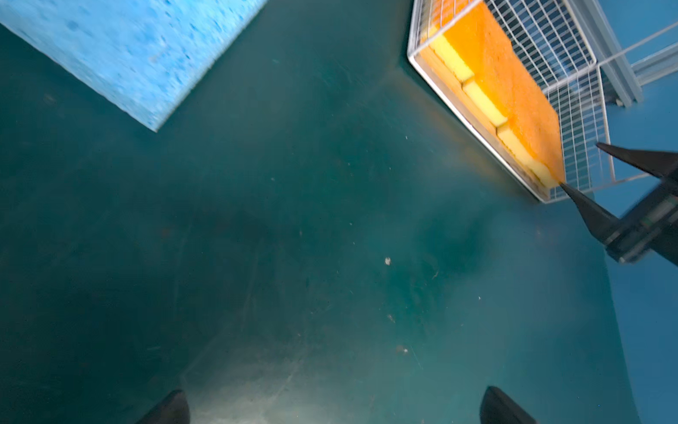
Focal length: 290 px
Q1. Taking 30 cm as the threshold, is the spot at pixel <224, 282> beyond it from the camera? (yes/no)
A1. No

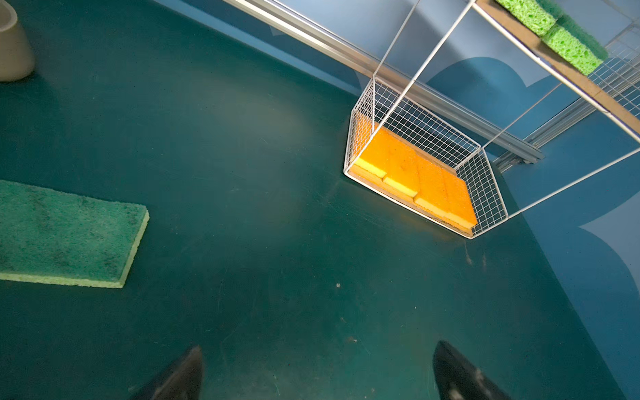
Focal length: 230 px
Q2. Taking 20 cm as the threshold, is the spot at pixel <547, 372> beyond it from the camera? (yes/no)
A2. Yes

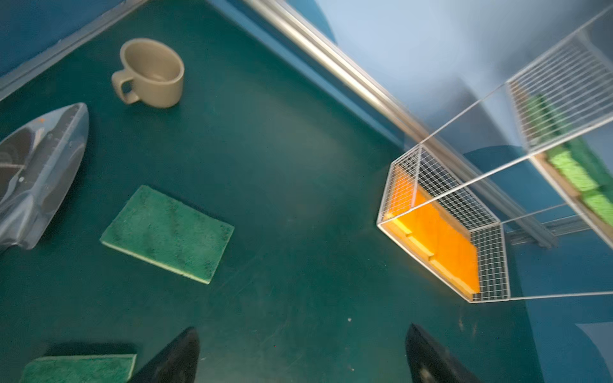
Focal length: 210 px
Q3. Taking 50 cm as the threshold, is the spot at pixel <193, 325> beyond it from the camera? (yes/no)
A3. No

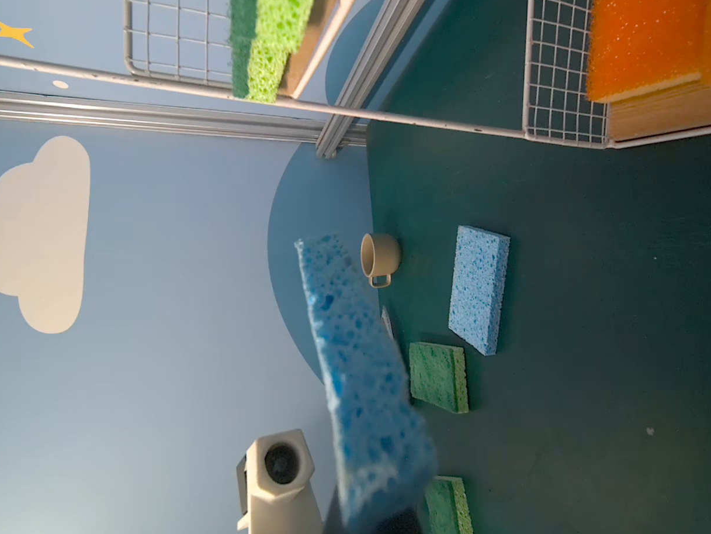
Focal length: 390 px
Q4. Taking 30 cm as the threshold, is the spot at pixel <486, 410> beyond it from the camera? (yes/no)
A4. Yes

